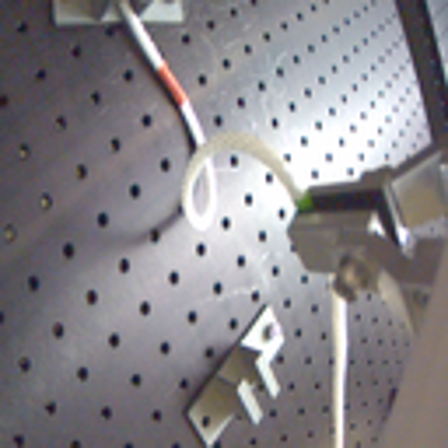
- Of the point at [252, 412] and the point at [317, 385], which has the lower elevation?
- the point at [317, 385]
